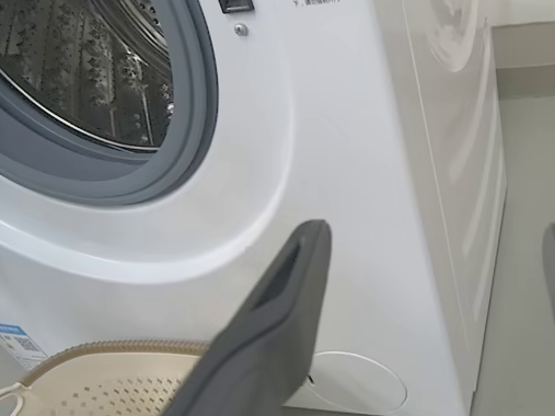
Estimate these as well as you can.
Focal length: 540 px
From the camera, how far is point (x=45, y=161)? No need to be exact.

0.57 m.

dist point (x=407, y=139) to point (x=397, y=4)? No need to be exact.

0.09 m.

distance camera point (x=407, y=139)
No need to be exact.

0.35 m.

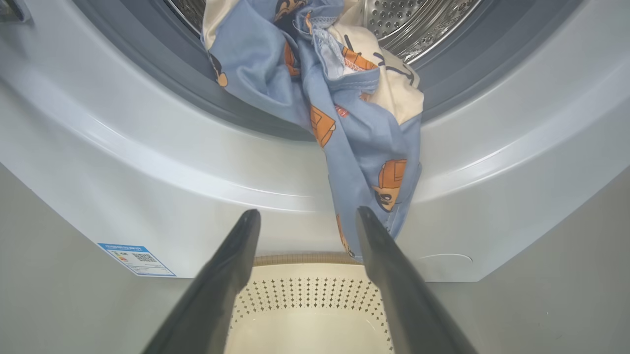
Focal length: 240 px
From the camera, how far is point (x=233, y=31)? No need to be exact.

0.14 m.

dist point (x=242, y=32) to point (x=82, y=223)? No need to be exact.

0.30 m.

distance camera point (x=99, y=327)
No need to be exact.

0.37 m.

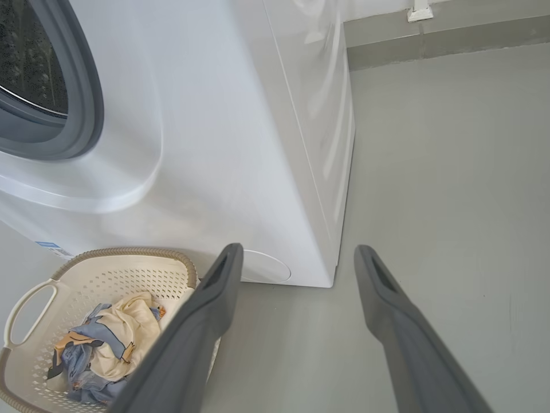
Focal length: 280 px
From the camera, how far is point (x=110, y=58)? No need to be exact.

0.22 m.

dist point (x=188, y=51) to point (x=421, y=175)? No need to be exact.

0.48 m.

distance camera point (x=460, y=41)
No need to be exact.

0.69 m.

